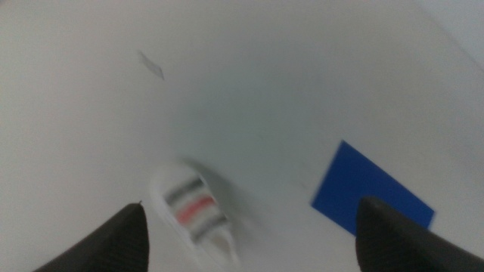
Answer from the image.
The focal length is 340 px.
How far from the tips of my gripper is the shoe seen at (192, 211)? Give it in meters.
0.213

